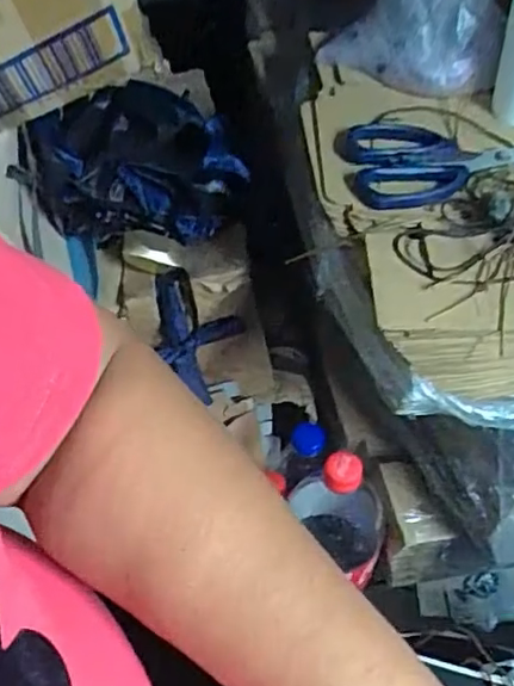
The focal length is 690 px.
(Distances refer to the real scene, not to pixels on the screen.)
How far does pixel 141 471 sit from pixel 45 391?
43 millimetres

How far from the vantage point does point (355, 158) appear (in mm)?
514

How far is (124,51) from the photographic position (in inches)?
19.31

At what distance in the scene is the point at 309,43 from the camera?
24.79 inches

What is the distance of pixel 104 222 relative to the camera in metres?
0.613

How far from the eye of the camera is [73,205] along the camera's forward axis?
1.973 feet

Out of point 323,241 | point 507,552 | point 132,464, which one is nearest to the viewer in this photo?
point 132,464

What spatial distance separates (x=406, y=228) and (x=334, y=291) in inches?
2.44

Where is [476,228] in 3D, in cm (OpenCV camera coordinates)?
(14.2, -7.1, 46.6)

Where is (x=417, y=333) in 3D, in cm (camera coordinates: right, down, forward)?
(9.6, -0.4, 42.2)

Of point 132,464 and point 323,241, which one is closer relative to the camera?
point 132,464

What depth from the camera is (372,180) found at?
1.641 feet

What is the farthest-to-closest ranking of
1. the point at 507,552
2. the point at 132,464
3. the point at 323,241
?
the point at 507,552 > the point at 323,241 > the point at 132,464

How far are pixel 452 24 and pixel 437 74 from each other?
3.3cm

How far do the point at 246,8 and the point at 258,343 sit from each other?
0.407 meters

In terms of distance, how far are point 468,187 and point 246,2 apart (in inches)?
17.34

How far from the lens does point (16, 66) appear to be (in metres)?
0.455

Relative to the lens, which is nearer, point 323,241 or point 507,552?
point 323,241

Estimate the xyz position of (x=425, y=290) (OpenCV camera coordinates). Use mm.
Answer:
(103, -30, 435)

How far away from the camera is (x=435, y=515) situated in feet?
1.998

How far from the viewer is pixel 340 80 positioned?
57.4 centimetres

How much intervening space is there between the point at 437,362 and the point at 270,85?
362mm
